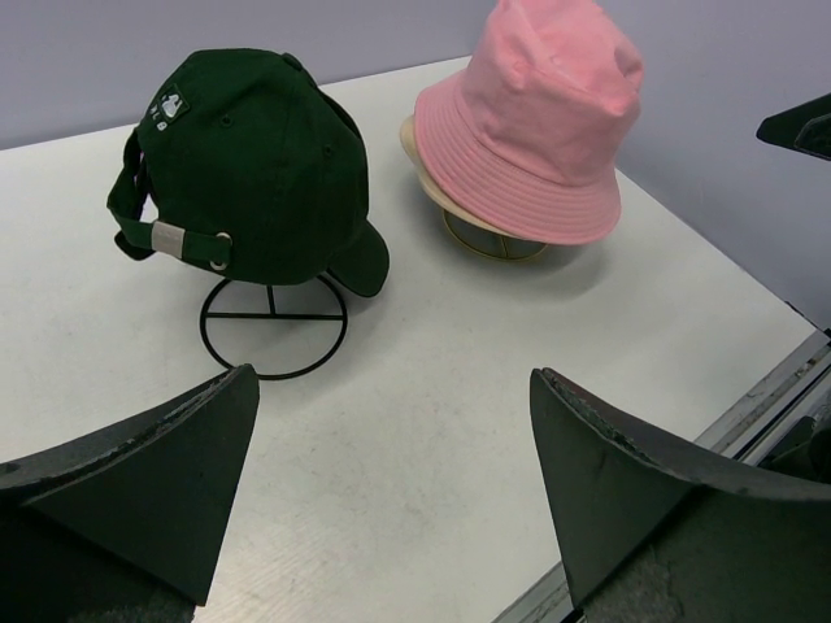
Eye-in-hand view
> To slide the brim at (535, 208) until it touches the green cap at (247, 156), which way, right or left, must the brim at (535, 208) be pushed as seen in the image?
Left
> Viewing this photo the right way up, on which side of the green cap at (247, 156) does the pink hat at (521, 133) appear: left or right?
Right
